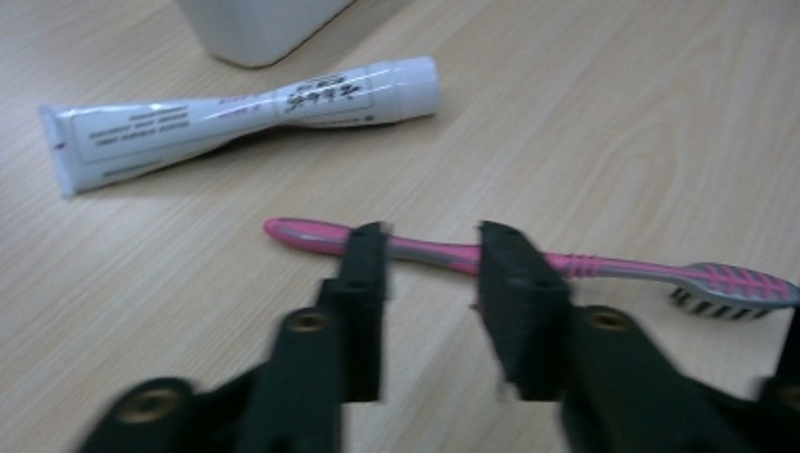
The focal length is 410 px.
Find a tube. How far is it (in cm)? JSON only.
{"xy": [112, 142], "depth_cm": 19.6}
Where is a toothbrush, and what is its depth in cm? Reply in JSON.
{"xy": [723, 291], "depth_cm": 12.7}
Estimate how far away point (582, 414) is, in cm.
6.4
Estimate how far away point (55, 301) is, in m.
0.17
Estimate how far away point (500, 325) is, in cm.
8.5
